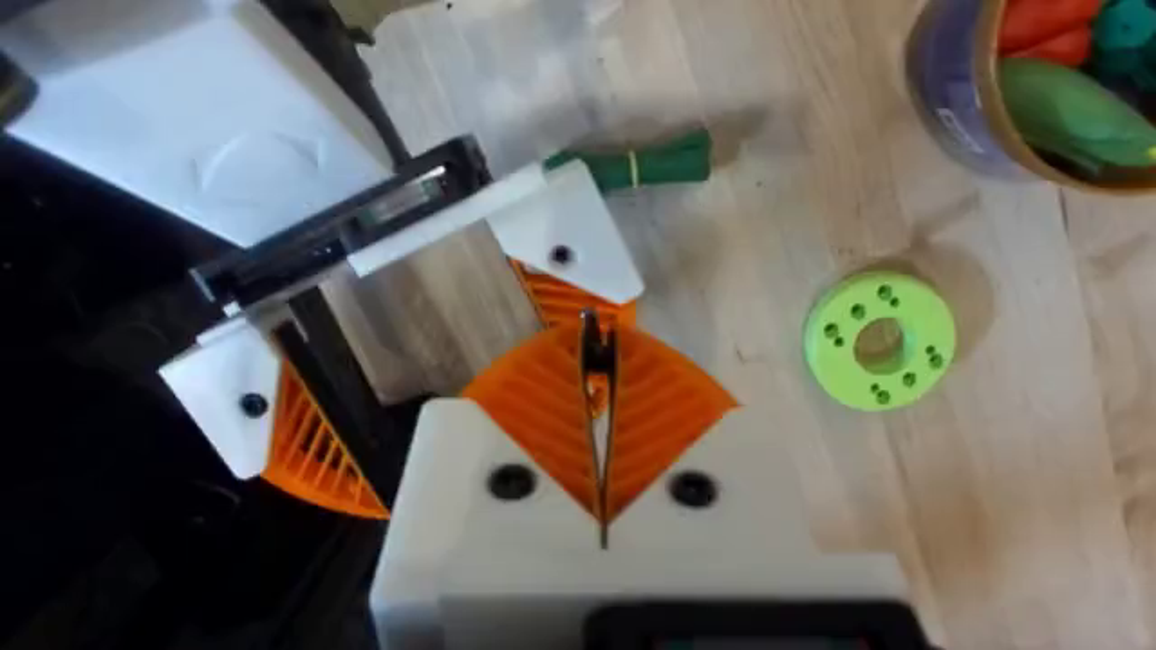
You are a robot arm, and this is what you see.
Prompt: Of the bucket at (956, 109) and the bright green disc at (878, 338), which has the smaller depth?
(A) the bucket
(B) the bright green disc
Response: A

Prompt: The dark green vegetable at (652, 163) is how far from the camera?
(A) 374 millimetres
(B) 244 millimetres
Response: A

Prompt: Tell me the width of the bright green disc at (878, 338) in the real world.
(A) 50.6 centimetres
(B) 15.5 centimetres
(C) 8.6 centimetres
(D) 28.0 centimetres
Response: C

